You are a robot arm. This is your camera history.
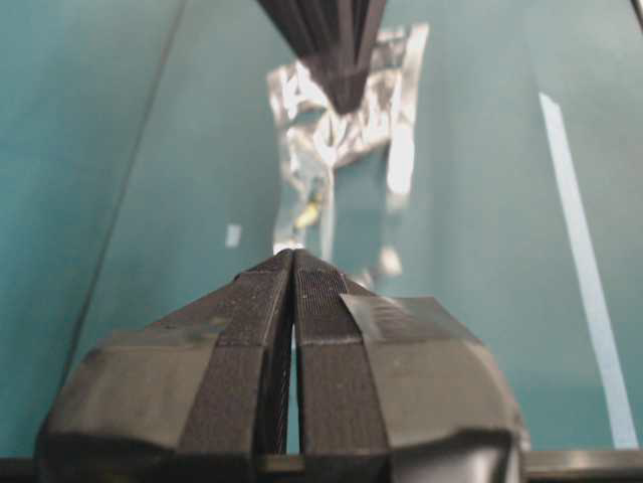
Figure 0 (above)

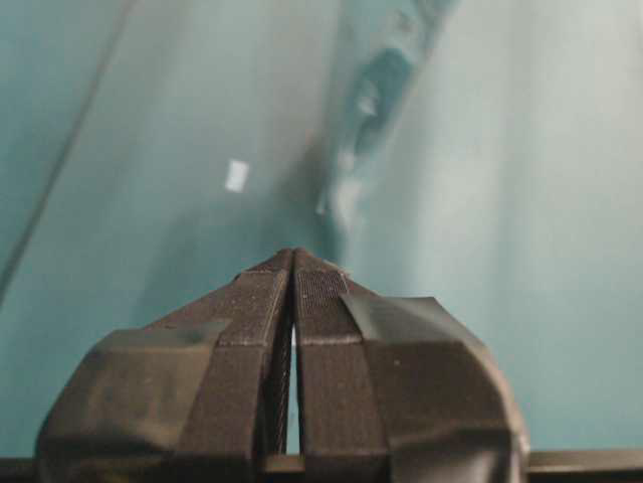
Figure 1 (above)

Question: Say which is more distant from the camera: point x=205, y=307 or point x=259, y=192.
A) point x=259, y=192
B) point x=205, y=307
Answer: A) point x=259, y=192

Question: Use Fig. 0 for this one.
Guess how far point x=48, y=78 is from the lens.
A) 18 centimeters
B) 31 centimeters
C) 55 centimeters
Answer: C) 55 centimeters

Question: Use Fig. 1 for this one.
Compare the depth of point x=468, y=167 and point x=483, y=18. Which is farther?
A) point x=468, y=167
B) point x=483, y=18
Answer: B) point x=483, y=18

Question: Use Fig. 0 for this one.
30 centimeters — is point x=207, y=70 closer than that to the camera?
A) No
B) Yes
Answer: A) No

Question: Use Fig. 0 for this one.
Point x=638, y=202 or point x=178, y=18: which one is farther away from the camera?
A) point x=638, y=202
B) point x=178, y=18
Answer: B) point x=178, y=18

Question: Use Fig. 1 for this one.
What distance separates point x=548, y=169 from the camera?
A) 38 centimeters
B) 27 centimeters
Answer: A) 38 centimeters

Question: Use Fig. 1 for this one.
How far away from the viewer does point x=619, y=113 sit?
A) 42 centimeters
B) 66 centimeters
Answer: A) 42 centimeters

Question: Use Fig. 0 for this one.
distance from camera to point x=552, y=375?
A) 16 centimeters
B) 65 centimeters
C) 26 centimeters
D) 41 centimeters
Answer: D) 41 centimeters

